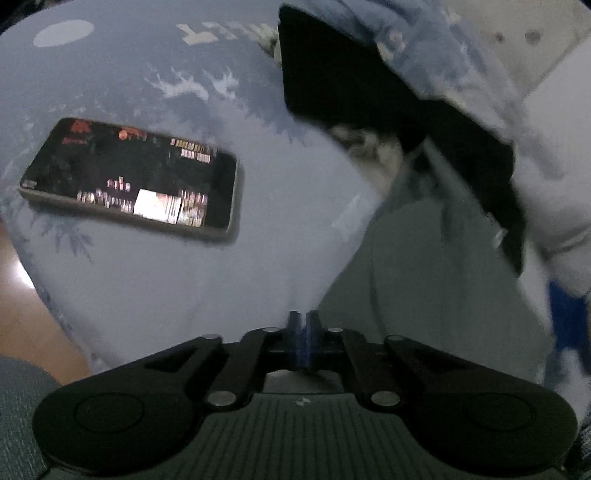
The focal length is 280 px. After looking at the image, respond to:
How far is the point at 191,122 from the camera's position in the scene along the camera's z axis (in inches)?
7.63

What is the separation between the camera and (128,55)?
188mm

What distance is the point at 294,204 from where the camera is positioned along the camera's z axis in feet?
0.698

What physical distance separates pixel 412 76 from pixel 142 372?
2.475ft

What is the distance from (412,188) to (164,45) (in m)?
0.325

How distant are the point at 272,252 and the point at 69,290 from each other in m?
0.132

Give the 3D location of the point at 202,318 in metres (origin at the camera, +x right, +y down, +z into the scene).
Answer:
(-0.057, 0.038, 0.144)

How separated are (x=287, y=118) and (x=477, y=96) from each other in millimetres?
624

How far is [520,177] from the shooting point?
0.558m

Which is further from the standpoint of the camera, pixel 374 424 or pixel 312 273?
pixel 312 273

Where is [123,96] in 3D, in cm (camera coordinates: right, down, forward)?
(-15.2, -12.9, 16.9)

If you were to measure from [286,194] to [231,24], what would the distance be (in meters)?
0.323

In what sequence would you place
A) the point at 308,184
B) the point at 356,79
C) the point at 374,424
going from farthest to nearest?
1. the point at 356,79
2. the point at 308,184
3. the point at 374,424

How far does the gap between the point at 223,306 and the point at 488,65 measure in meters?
0.983

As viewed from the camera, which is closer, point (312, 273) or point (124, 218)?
point (124, 218)

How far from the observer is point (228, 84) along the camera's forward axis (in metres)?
0.237

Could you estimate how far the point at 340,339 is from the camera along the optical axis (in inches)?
3.82

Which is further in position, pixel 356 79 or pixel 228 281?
pixel 356 79

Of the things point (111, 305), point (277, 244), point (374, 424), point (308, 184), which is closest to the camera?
point (374, 424)

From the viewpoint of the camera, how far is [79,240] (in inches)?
4.63

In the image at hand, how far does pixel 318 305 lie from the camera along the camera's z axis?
185 millimetres

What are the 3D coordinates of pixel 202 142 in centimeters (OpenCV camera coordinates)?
(-7.8, -8.3, 19.2)

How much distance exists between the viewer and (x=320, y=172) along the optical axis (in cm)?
24.2
